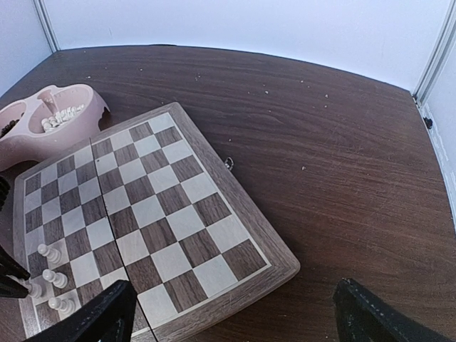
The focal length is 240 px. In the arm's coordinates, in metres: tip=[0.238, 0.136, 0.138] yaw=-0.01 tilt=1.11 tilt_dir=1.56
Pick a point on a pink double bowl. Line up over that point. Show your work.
Pink double bowl: at (26, 142)
Spot straight below the gripper: (237, 319)
Offset right in the image ≈ -0.335 m
Offset up in the image ≈ 0.205 m
Image right, in the arm's axes = (cos(yaw), sin(yaw)) = (cos(-0.01), sin(-0.01)) = (1.000, -0.010)
Image up, in the arm's axes = (-sin(yaw), cos(yaw)) = (0.010, 1.000)
Move = offset right * image right + offset up * image up = -0.335 * (1.000, -0.010) + 0.205 * (0.010, 1.000) = (-0.333, 0.208) m
New position = tip + move = (0.238, 0.136) + (-0.333, 0.208) = (-0.095, 0.344) m
Distance to move = sqrt((-0.333)^2 + 0.208^2) = 0.393 m
Already lined up (within 0.02 m)? 0.393 >= 0.02, so no
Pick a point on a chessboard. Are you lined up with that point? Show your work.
Chessboard: at (141, 206)
Spot straight below the gripper: (237, 319)
Offset right in the image ≈ -0.099 m
Offset up in the image ≈ 0.108 m
Image right, in the arm's axes = (cos(yaw), sin(yaw)) = (cos(-0.01), sin(-0.01)) = (1.000, -0.010)
Image up, in the arm's axes = (-sin(yaw), cos(yaw)) = (0.010, 1.000)
Move = offset right * image right + offset up * image up = -0.099 * (1.000, -0.010) + 0.108 * (0.010, 1.000) = (-0.098, 0.109) m
New position = tip + move = (0.238, 0.136) + (-0.098, 0.109) = (0.140, 0.245) m
Distance to move = sqrt((-0.098)^2 + 0.109^2) = 0.147 m
Lined up (within 0.02 m)? 0.147 >= 0.02, so no
